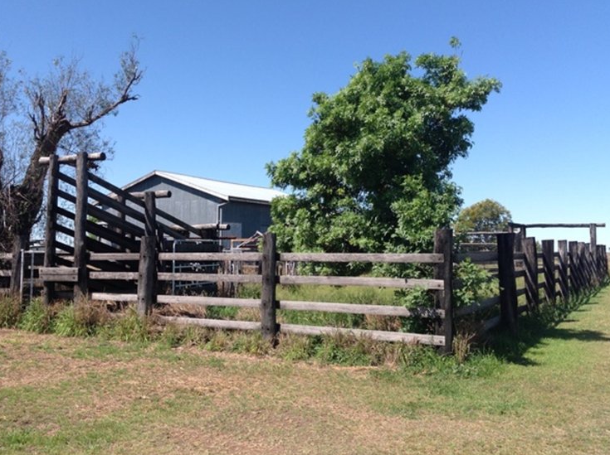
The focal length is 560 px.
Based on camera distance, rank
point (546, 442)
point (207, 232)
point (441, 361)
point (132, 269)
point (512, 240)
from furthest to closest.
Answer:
point (207, 232) > point (132, 269) > point (512, 240) > point (441, 361) > point (546, 442)

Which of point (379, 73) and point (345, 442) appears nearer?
point (345, 442)

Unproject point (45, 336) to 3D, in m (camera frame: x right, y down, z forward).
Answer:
(-4.68, 1.97, 10.16)

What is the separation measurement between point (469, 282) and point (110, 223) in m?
8.48

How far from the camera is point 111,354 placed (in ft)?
28.7

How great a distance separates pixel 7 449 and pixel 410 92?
8.93 meters

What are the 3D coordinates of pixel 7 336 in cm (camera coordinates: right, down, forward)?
(-543, 198, 1026)

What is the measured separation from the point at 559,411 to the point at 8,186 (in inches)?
508

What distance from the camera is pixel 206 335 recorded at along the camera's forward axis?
31.7ft

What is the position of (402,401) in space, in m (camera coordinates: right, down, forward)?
(1.09, 1.96, 6.39)

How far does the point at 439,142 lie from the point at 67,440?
8.52 meters

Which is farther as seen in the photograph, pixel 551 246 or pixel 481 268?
pixel 551 246

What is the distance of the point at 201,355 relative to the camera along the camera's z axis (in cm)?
871

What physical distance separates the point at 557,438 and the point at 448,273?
315 cm

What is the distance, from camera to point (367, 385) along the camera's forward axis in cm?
705

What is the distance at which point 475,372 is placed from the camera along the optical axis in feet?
24.6

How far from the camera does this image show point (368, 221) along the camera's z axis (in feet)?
33.0

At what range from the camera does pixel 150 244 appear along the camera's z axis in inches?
425

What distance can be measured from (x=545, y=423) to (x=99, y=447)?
4.21 m

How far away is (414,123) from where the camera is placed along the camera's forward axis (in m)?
9.99

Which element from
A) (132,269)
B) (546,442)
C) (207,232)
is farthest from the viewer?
(207,232)

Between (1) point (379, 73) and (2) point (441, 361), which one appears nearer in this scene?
(2) point (441, 361)

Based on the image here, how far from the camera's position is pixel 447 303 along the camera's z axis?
26.4ft
